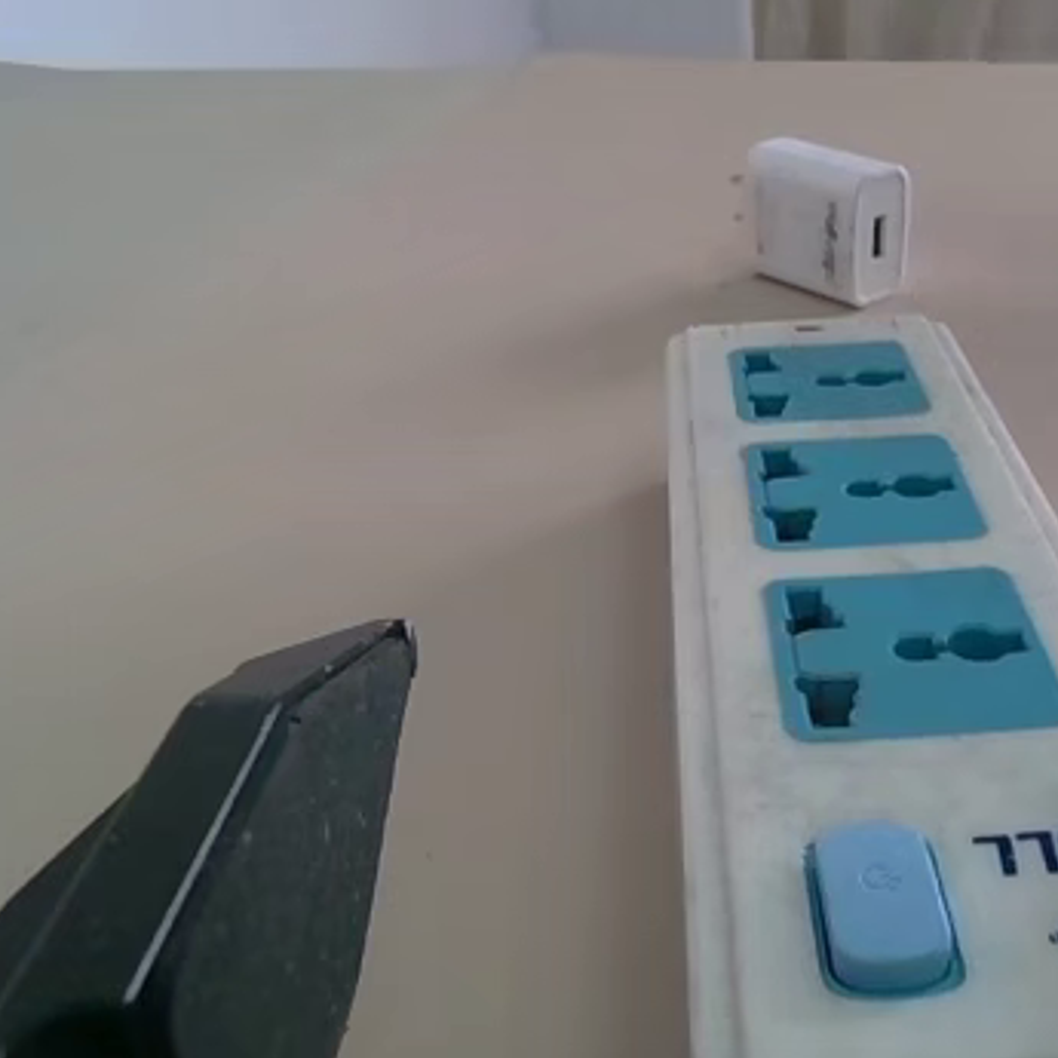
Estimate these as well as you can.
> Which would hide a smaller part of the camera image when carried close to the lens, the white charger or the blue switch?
the blue switch
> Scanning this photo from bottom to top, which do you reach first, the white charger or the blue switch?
the blue switch
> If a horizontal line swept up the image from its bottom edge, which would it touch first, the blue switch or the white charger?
the blue switch
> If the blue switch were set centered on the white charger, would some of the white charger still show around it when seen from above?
yes
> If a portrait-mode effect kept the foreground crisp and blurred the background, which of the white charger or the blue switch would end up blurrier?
the white charger
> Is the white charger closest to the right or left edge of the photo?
right
